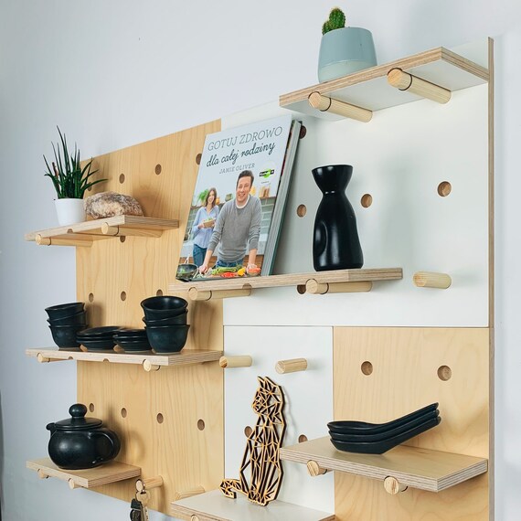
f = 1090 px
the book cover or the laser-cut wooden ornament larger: the book cover
